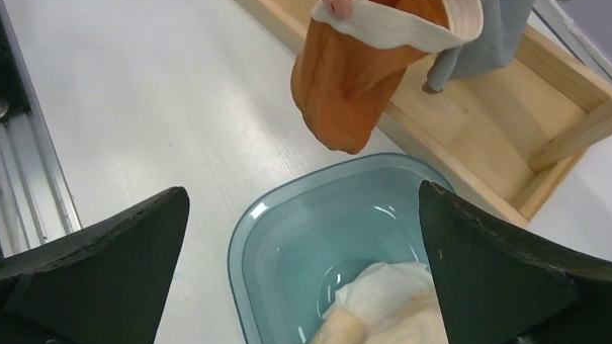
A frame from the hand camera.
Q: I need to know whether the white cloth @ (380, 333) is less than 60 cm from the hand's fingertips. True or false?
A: True
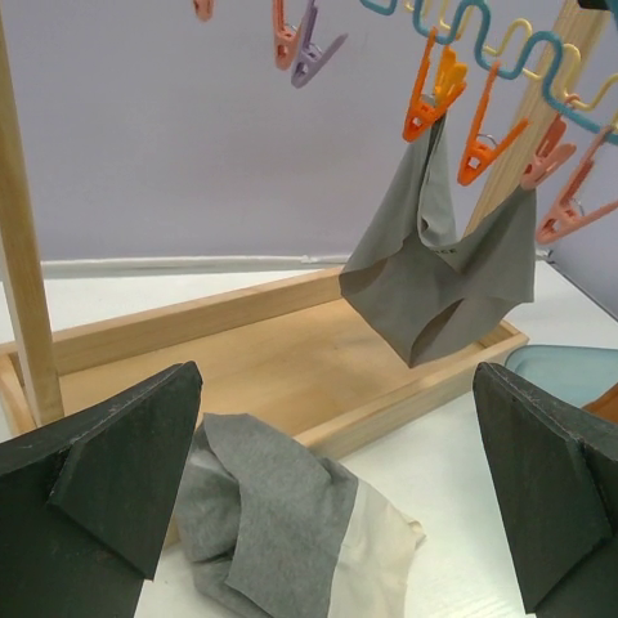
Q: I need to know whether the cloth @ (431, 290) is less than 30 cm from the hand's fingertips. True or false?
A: False
